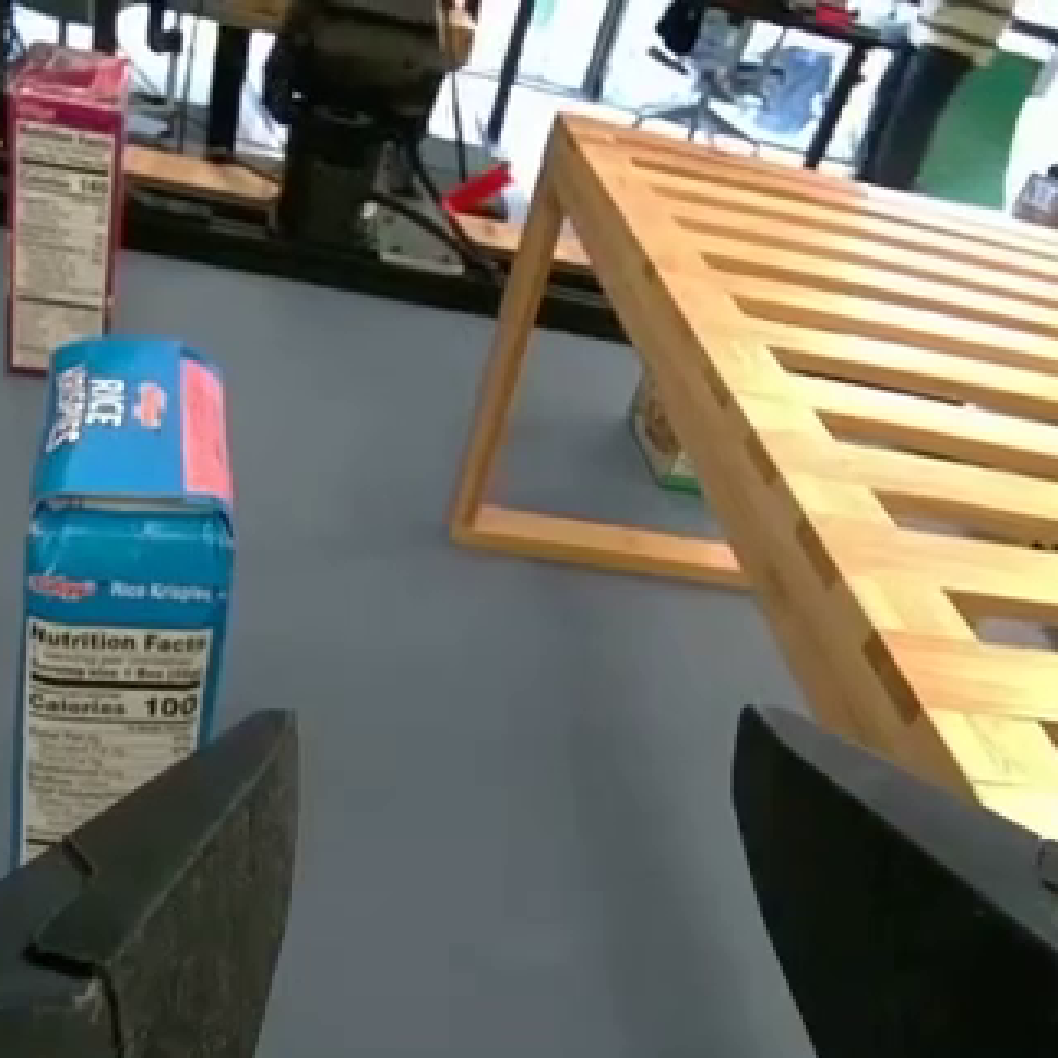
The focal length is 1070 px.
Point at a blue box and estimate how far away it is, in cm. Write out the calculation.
Position in the image: (132, 473)
Opposite edges: (27, 595), (226, 603)
Span in pixels = √((226 − 27)² + (603 − 595)²) = 199 px
True span ≈ 3.7 cm
Depth = focal length × true span ÷ span in pixels = 1070 × 3.7 ÷ 199 = 19.9 cm
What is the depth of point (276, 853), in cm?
9.1
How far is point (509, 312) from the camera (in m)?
0.377
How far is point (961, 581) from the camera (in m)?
0.153
